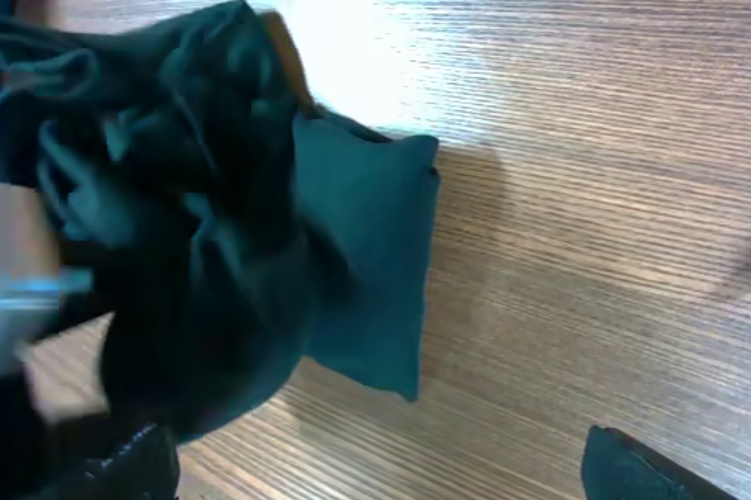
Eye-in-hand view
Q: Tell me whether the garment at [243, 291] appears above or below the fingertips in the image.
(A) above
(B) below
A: A
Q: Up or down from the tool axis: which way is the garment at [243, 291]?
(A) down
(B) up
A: A
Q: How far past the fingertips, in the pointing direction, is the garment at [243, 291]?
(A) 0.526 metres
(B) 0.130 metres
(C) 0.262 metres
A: B
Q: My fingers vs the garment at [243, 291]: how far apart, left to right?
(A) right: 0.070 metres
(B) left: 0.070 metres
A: B
